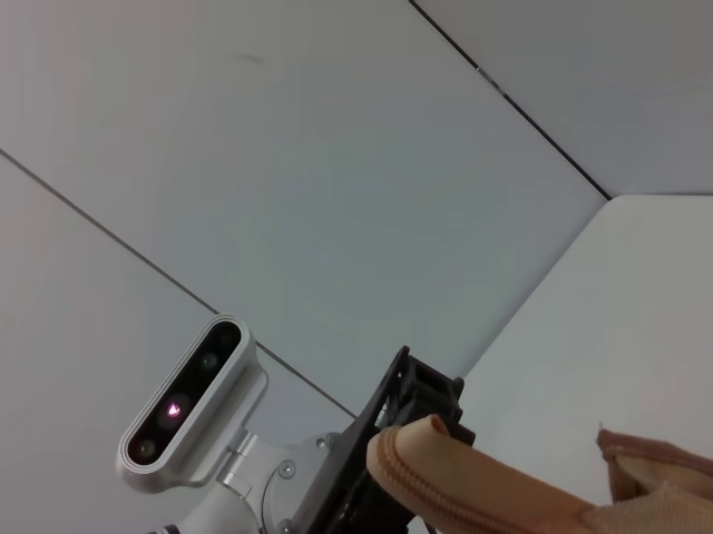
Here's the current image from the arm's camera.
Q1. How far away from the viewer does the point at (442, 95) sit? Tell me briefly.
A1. Approximately 76.0 cm.

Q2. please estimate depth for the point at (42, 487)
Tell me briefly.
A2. 71.6 cm from the camera.

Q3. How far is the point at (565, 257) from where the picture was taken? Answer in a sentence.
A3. It's about 80.0 cm away.

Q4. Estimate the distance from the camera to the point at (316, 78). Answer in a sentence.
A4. It's 72.4 cm away.

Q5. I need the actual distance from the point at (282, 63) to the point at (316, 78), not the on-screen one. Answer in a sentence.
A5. I'd say 3.9 cm.

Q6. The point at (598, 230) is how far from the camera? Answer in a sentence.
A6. The point at (598, 230) sits about 78.3 cm away.

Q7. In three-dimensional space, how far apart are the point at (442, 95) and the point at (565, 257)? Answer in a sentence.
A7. The distance is about 23.9 cm.

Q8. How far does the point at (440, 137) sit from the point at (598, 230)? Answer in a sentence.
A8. The distance is about 21.3 cm.

